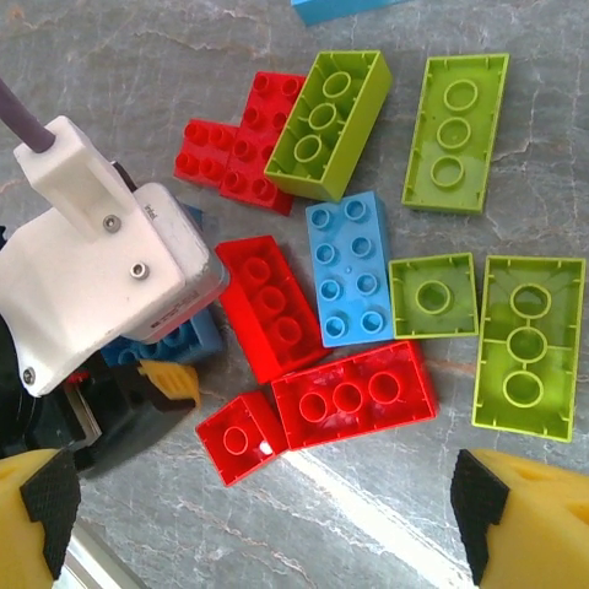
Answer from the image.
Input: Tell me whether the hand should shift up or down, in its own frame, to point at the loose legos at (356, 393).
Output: The gripper should go down.
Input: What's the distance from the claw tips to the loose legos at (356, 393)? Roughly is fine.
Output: That's about 5 inches.
